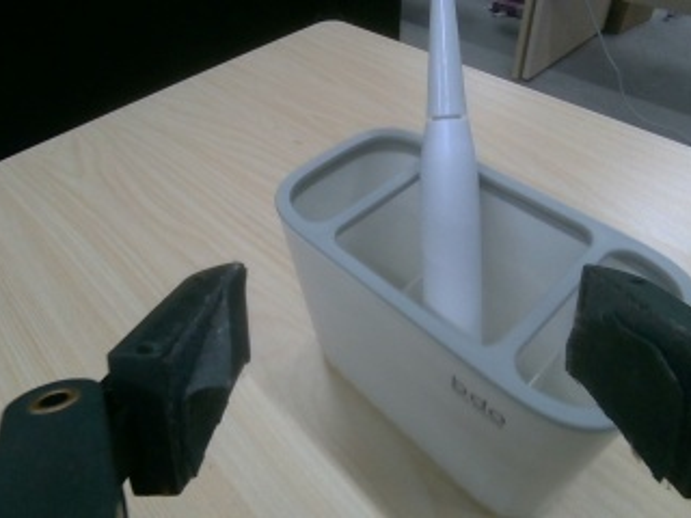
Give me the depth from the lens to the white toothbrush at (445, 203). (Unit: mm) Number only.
177
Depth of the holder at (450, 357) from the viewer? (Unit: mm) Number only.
139
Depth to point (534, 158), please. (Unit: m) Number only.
0.37
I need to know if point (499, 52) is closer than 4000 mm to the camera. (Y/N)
Y
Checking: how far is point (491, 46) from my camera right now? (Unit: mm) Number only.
1905
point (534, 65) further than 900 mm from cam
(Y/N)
Y
